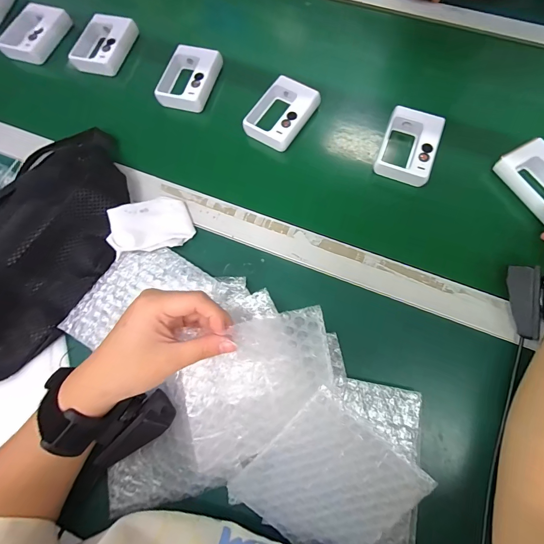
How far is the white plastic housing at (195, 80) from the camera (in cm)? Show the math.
Edges: (202, 47), (174, 109)
Actual size ≈ 9.7 cm
Apparent size = √((202 - 174)² + (109 - 47)²) = 68 px
Focal length ≈ 320 px
Depth = focal length × actual size / apparent size = 320 × 9.7 / 68 = 45.6 cm
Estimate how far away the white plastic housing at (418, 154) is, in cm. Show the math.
Edges: (420, 111), (398, 181)
Actual size ≈ 9.4 cm
Apparent size = √((420 - 398)² + (181 - 111)²) = 73 px
Depth = focal length × actual size / apparent size = 320 × 9.4 / 73 = 41.2 cm
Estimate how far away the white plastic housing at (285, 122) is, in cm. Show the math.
Edges: (303, 84), (259, 142)
Actual size ≈ 9.9 cm
Apparent size = √((303 - 259)² + (142 - 84)²) = 73 px
Depth = focal length × actual size / apparent size = 320 × 9.9 / 73 = 43.4 cm
